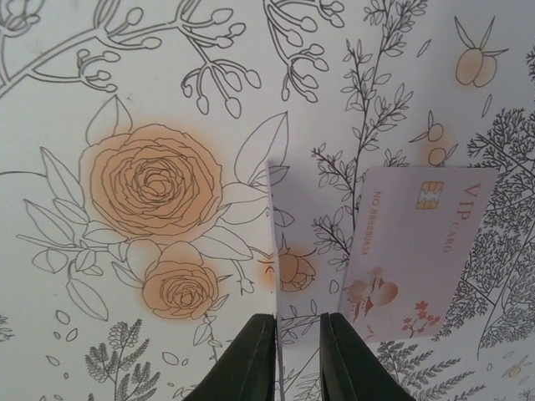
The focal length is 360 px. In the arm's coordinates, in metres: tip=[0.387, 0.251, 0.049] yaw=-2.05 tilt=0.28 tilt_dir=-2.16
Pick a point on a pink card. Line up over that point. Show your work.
Pink card: pixel (422, 204)
Going straight down, the gripper lands at: (273, 251)
Offset right in the picture ≈ 0.057 m
Offset up in the picture ≈ 0.012 m
Picture right, in the arm's axes = (cos(yaw), sin(yaw)) = (cos(-2.05), sin(-2.05)) = (-0.461, -0.887)
Picture up, in the arm's axes = (-sin(yaw), cos(yaw)) = (0.887, -0.461)
Move = offset right × picture right + offset up × picture up = 0.057 × (-0.461, -0.887) + 0.012 × (0.887, -0.461) = (-0.016, -0.056) m
Goal = tip + move = (0.387, 0.251) + (-0.016, -0.056) = (0.371, 0.195) m
Distance to move = √((-0.016)² + (-0.056)²) = 0.058 m
Lined up already (within 0.02 m)? 0.058 ≥ 0.02, so no
